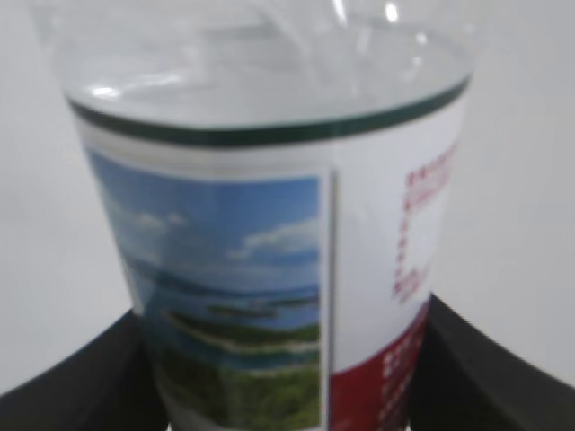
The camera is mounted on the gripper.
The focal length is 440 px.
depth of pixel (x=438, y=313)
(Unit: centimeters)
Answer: 9.5 cm
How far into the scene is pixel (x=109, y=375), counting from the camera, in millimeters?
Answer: 73 mm
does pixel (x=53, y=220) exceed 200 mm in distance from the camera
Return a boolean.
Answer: true
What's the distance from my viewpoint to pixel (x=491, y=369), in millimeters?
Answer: 75 mm
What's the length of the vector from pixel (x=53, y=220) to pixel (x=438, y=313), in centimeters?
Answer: 38.7 cm
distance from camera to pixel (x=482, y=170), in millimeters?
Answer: 324 mm
